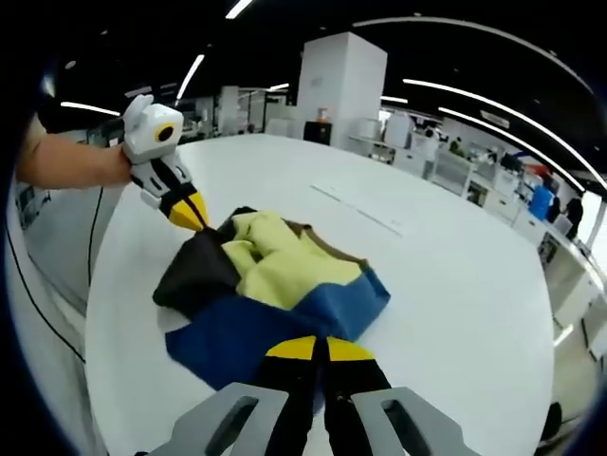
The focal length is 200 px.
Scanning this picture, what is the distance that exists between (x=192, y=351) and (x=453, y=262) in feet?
1.36

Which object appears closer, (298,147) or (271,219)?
(271,219)

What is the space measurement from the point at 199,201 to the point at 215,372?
0.20 m

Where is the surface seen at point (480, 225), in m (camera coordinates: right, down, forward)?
(0.543, -0.056, 0.486)

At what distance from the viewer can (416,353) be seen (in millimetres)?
172

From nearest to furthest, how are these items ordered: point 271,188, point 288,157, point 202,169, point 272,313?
point 272,313 → point 271,188 → point 202,169 → point 288,157

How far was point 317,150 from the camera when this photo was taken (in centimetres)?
105.9

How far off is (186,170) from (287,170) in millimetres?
455

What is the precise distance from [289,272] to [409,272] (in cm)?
20.1

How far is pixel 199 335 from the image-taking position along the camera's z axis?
0.449 ft

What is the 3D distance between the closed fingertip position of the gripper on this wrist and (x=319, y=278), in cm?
4.7

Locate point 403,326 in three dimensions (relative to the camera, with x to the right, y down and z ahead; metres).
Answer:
(0.104, 0.097, 0.202)

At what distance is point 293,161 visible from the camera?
0.78 metres

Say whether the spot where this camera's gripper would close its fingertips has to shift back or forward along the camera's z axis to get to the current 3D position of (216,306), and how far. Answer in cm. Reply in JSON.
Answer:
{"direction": "forward", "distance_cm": 2.2}

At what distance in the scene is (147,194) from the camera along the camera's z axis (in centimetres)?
17.4

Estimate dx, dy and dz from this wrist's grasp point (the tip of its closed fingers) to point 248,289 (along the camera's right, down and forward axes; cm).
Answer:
(-6.5, -1.6, 3.2)

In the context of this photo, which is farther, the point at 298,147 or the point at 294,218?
the point at 298,147

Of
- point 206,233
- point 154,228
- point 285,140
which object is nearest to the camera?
point 206,233

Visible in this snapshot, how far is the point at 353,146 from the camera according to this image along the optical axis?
9.237 ft

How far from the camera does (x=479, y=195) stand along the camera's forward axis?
157.9 cm

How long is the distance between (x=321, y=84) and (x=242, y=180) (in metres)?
2.96

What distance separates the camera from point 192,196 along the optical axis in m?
0.22

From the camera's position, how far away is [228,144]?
1.16 metres

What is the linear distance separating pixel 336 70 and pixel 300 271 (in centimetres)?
324.2

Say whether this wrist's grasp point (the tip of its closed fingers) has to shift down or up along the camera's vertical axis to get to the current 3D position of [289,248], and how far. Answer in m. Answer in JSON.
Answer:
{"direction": "up", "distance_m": 0.050}

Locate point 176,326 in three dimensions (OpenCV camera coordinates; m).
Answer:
(-0.149, 0.091, 0.168)

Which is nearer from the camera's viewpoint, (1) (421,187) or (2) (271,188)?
(2) (271,188)
